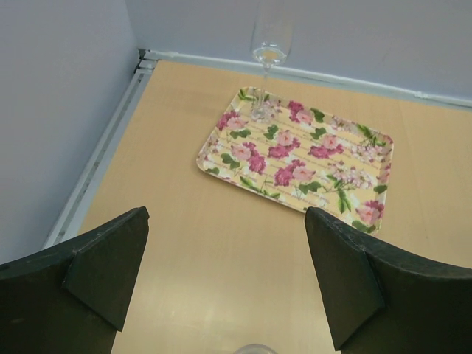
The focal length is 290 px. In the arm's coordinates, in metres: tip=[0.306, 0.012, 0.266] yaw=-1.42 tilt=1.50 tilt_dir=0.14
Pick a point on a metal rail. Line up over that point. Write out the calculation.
Metal rail: at (104, 158)
Going straight down, the gripper lands at: (219, 310)
Gap right in the picture ≈ -0.201 m
Gap up in the picture ≈ 0.236 m
Picture right, in the arm's axes = (cos(yaw), sin(yaw)) = (cos(-1.42), sin(-1.42)) = (0.150, -0.989)
Picture up, in the arm's axes = (-sin(yaw), cos(yaw)) = (0.989, 0.150)
Move = gap right × picture right + gap up × picture up = -0.201 × (0.150, -0.989) + 0.236 × (0.989, 0.150) = (0.203, 0.234) m
Target = tip + move = (0.306, 0.012) + (0.203, 0.234) = (0.509, 0.246) m
Distance to move = √(0.203² + 0.234²) = 0.310 m
Lined up to begin with (within 0.02 m)? 0.310 ≥ 0.02, so no
